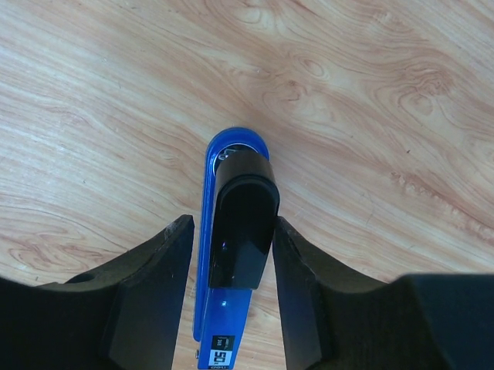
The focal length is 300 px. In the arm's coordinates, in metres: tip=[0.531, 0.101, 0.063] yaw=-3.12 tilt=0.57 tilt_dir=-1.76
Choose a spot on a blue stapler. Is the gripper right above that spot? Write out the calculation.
Blue stapler: pixel (241, 196)
Spot straight below the gripper: (231, 222)
Offset right in the image ~ 0.002 m
Offset up in the image ~ 0.021 m
Image right, in the arm's axes = (cos(yaw), sin(yaw)) = (cos(-3.12), sin(-3.12)) = (-1.000, -0.022)
Image up, in the arm's axes = (-sin(yaw), cos(yaw)) = (0.022, -1.000)
Move = offset right * image right + offset up * image up = 0.002 * (-1.000, -0.022) + 0.021 * (0.022, -1.000) = (-0.002, -0.021) m
New position = tip + move = (0.531, 0.101) + (-0.002, -0.021) = (0.529, 0.080) m
Length of the move = sqrt((-0.002)**2 + (-0.021)**2) = 0.021 m
Lined up (within 0.02 m)? 0.021 >= 0.02, so no
